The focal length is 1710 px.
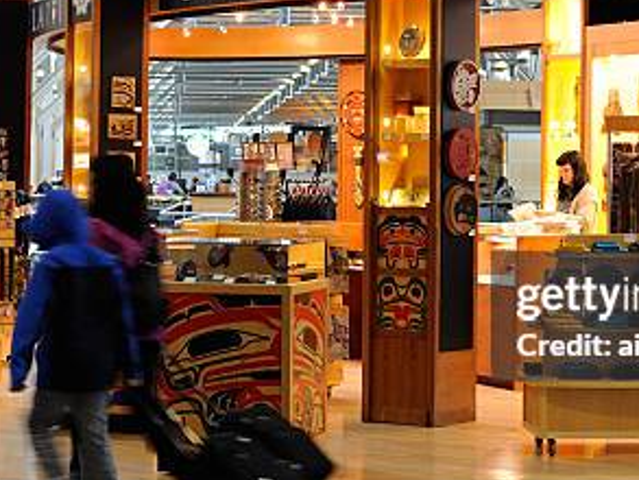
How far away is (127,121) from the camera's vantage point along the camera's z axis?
540 inches

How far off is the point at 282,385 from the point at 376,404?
137 cm

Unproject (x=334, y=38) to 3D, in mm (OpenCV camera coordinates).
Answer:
(144, -1907, 16109)

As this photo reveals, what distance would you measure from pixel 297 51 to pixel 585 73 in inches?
165

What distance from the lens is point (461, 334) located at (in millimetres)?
9636

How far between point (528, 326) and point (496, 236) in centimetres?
271

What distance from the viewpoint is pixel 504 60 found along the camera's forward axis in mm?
37945

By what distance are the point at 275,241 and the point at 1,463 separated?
5.65ft

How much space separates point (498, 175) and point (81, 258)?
16519mm

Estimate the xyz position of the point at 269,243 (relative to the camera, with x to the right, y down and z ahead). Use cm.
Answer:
(-25, 2, 849)

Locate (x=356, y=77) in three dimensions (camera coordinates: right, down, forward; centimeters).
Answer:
(38, -166, 1738)

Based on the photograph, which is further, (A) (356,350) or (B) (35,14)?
(B) (35,14)

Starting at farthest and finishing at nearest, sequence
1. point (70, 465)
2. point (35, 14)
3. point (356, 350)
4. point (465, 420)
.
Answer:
point (35, 14), point (356, 350), point (465, 420), point (70, 465)

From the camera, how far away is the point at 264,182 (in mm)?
13582

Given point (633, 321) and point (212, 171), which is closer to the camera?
point (633, 321)

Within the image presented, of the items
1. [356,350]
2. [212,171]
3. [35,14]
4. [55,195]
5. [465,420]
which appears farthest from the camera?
[212,171]

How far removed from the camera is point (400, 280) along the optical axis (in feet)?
31.5

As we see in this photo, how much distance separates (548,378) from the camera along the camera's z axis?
8475mm

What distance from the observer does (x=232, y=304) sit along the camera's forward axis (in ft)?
27.5

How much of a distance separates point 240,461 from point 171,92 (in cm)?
5044

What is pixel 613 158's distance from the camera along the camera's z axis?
10.6m

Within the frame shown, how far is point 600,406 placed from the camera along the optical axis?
8.50m
